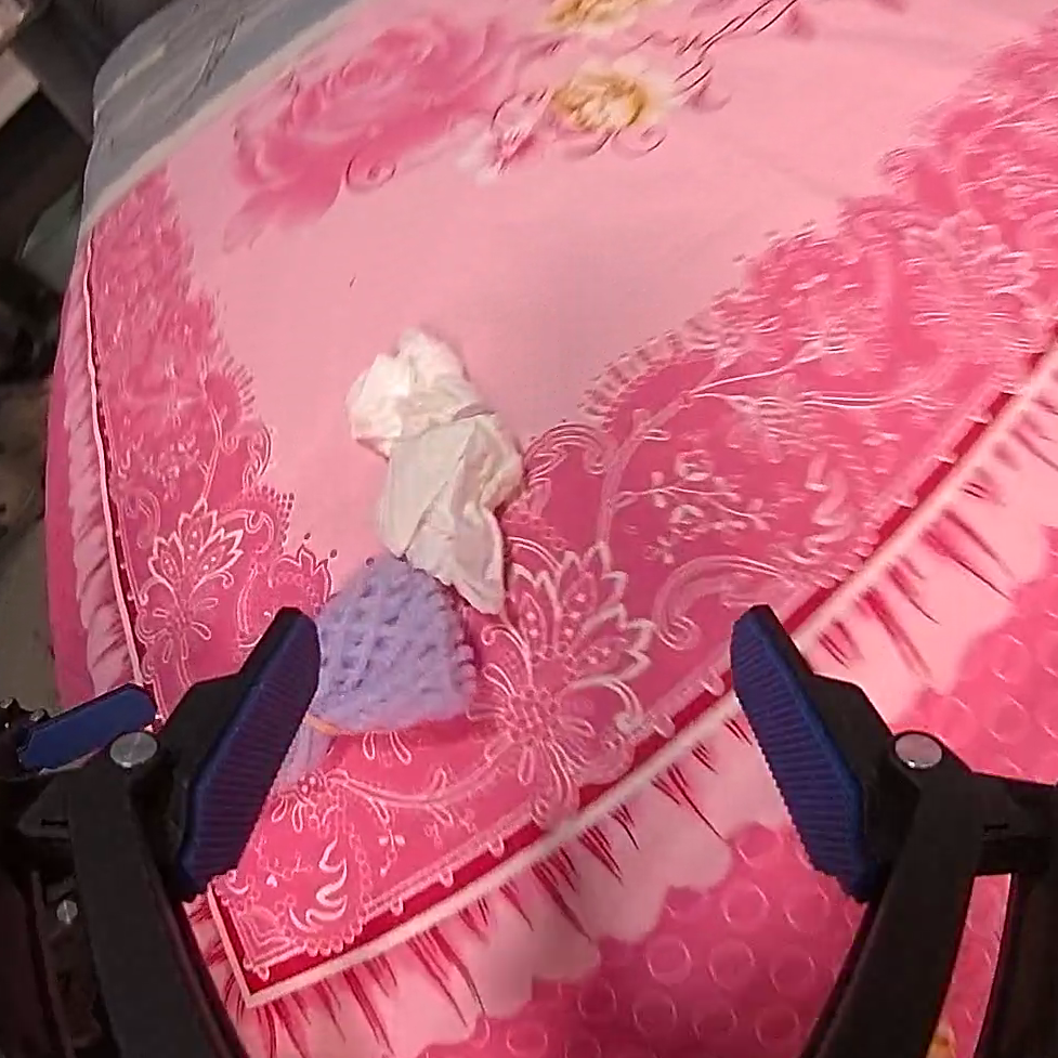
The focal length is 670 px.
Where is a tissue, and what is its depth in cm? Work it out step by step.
Location: (438, 449)
Opposite edges: (381, 492), (520, 454)
Span in pixels = √((520 − 381)² + (492 − 454)²) = 144 px
True span ≈ 5.9 cm
Distance = focal length × true span / span in pixels = 670 × 5.9 / 144 = 27.5 cm
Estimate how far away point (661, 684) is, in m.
0.22
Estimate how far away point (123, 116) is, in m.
0.88
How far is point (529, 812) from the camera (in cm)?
20.6
